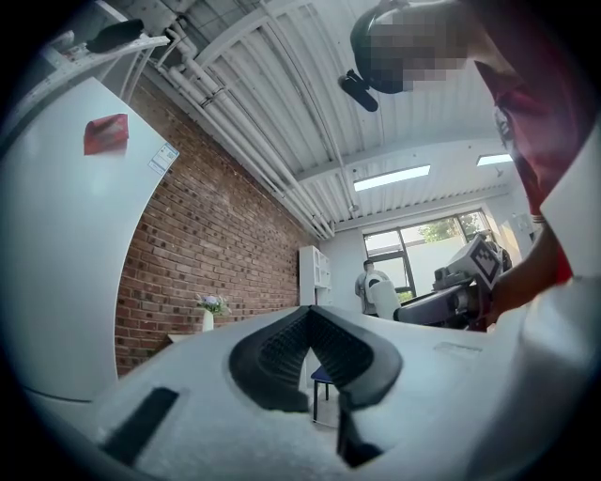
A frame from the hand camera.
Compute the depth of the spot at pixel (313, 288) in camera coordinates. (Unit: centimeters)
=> Estimated at 216.8 cm.
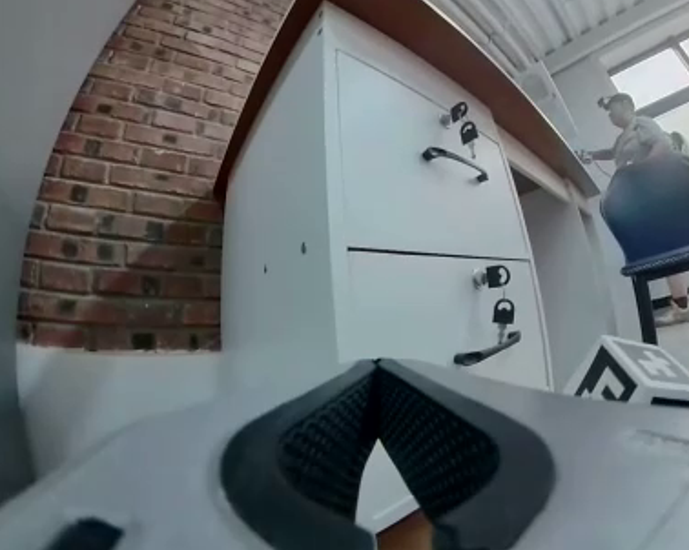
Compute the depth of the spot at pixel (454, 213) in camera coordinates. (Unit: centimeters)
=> Estimated at 25.2 cm.
